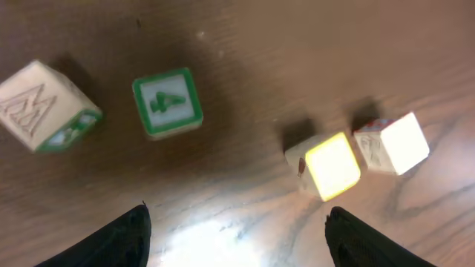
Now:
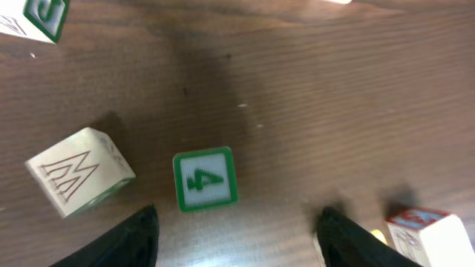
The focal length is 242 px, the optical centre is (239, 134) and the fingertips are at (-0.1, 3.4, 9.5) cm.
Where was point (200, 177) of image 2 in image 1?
[163, 100]
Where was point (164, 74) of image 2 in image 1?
[113, 7]
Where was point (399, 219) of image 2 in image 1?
[364, 128]
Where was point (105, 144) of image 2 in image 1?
[58, 78]
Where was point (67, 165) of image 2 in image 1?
[23, 99]
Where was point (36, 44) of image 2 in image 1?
out of view
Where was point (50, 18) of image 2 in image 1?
out of view
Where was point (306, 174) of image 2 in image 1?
[273, 95]
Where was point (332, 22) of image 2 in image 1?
out of view
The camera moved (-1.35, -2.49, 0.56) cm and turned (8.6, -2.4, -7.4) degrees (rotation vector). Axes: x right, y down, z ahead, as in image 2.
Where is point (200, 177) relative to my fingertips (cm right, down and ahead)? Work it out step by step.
Same point in image 1: (163, 100)
Lens distortion: small
Corrected for the turn = (163, 100) rotated by (-8.6, 2.4, 7.4) degrees = (177, 128)
Disparity in y = 128 - 177 = -49 px
Pixels from centre = 128 - 134 = -6 px
Depth = (focal length * move down - pixels from centre * move ahead) / disparity = (242 * (-2.49) - (-6) * 0.56) / (-49) = (-602.58 - (-3.36)) / (-49) = -599.22 / (-49) = 12.2 cm
Right of the camera = (x - centre x) * depth / focal length = (200 - 239) * 12.2 / 242 = -2.0 cm
Down from the camera = (y - centre y) * depth / focal length = (177 - 134) * 12.2 / 242 = 2.2 cm
Offset = (right, down, depth) - fingertips = (-2.0, 2.2, 12.2) - (-0.1, 3.4, 9.5) = (-1.9, -1.2, 2.7) cm
Between the fingers? no
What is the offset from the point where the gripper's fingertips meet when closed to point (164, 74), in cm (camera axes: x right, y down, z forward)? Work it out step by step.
Same point in image 1: (113, 7)
Lens distortion: small
Corrected for the turn = (113, 7) rotated by (-8.6, 2.4, 7.4) degrees = (147, 39)
Disparity in y = 39 - 74 = -35 px
Pixels from centre = 39 - 134 = -95 px
Depth = (focal length * move down - pixels from centre * move ahead) / disparity = (242 * (-2.49) - (-95) * 0.56) / (-35) = (-602.58 - (-53.2)) / (-35) = -549.38 / (-35) = 15.7 cm
Right of the camera = (x - centre x) * depth / focal length = (164 - 239) * 15.7 / 242 = -4.9 cm
Down from the camera = (y - centre y) * depth / focal length = (74 - 134) * 15.7 / 242 = -3.9 cm
Offset = (right, down, depth) - fingertips = (-4.9, -3.9, 15.7) - (-0.1, 3.4, 9.5) = (-4.8, -7.3, 6.2) cm
Between the fingers? no
